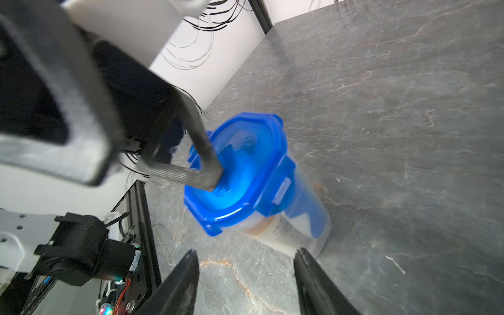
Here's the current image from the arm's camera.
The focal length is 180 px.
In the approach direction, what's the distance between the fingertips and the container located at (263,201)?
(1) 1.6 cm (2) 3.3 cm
1
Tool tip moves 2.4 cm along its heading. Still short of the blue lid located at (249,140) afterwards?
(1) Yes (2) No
1
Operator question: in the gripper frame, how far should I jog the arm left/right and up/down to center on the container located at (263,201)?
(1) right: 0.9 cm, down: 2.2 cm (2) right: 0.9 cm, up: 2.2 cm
2
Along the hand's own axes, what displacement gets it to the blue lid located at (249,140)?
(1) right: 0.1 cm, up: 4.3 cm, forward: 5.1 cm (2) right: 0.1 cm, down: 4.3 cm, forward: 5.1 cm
1
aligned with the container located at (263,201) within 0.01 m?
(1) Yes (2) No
2
